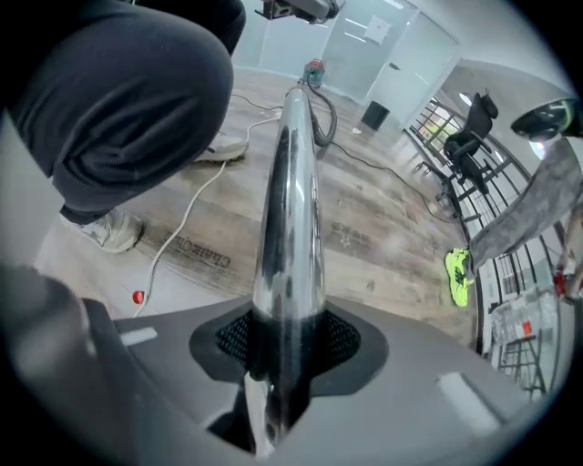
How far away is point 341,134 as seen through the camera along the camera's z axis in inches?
30.11

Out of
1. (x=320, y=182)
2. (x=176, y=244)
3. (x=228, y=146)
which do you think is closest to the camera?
(x=176, y=244)

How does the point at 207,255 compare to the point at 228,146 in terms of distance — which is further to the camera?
the point at 228,146

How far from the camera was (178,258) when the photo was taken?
25.8 cm

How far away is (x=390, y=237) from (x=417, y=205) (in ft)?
1.527

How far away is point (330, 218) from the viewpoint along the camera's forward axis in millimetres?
418

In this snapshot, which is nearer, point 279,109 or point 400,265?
point 400,265

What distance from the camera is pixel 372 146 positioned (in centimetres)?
83.8

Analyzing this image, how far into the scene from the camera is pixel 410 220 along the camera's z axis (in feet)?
1.831

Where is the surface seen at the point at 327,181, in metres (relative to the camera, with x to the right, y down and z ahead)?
(0.134, -0.178, 0.495)

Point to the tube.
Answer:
(287, 208)

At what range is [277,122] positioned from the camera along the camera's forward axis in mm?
621

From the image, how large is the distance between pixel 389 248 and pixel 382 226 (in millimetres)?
92

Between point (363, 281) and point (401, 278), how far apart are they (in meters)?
0.187

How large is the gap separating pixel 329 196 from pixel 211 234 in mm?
380

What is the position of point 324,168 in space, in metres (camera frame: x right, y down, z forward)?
(0.133, -0.244, 0.527)

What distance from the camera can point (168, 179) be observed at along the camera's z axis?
0.338m

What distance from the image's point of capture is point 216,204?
0.342m
